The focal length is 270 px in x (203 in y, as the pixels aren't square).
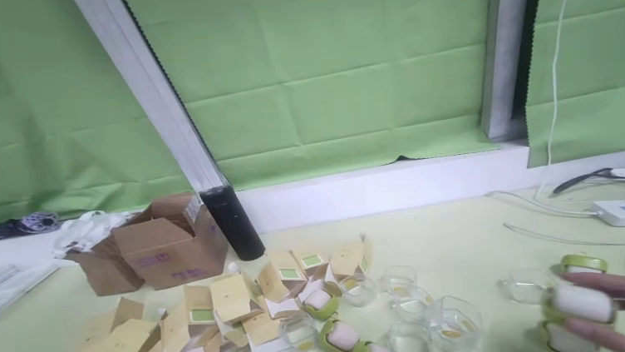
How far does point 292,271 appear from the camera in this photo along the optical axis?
438 millimetres

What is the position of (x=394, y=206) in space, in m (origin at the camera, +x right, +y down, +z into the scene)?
(0.216, 0.109, 0.699)

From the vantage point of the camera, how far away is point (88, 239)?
54.6 centimetres

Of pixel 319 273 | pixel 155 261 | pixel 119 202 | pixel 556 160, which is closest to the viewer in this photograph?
pixel 319 273

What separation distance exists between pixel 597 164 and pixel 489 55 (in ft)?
1.420

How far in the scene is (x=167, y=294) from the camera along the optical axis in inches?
20.23

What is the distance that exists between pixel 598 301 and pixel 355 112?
0.588 metres

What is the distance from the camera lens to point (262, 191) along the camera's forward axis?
670mm

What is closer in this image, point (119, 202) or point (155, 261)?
point (155, 261)

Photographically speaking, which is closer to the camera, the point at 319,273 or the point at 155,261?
the point at 319,273

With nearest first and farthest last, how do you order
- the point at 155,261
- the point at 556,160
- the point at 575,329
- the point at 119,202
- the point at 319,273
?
the point at 575,329 < the point at 319,273 < the point at 155,261 < the point at 556,160 < the point at 119,202

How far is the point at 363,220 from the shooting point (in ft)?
2.244

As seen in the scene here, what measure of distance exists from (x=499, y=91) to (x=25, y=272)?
4.597ft

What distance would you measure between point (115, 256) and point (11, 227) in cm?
41.4

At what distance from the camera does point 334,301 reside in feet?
1.263

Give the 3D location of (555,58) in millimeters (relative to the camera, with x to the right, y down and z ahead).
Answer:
(463, -294, 546)

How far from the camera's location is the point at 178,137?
0.634 m

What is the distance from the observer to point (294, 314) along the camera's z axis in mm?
376

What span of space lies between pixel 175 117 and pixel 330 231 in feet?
1.661

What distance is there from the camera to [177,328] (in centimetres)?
33.8

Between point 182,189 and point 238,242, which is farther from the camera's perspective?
point 182,189

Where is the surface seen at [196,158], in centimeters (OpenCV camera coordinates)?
(-28.6, -5.7, 66.4)

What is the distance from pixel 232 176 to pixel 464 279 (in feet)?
2.012
